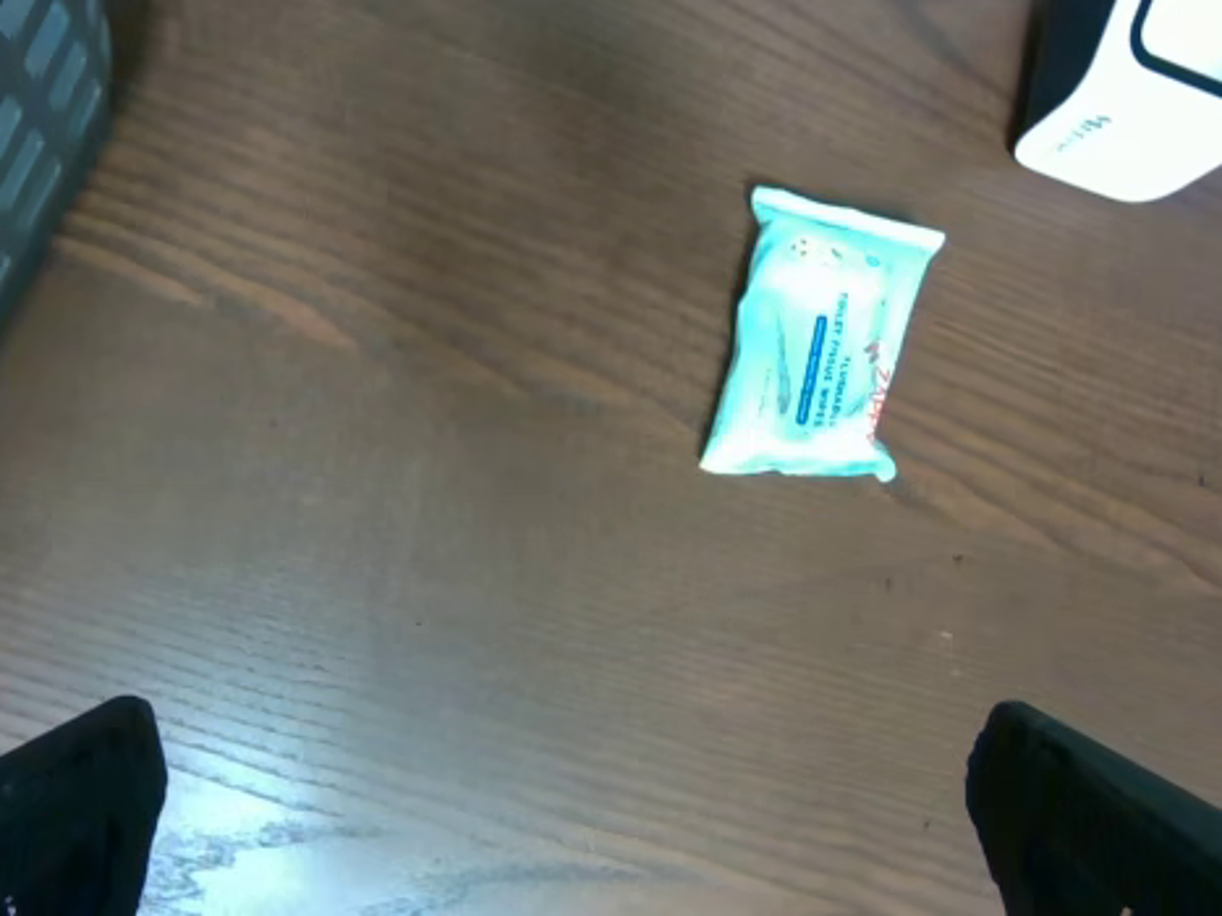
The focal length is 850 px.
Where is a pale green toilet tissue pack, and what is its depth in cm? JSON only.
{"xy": [843, 260], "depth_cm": 36.6}
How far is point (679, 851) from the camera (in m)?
0.364
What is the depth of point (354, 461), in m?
0.347
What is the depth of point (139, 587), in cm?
32.5
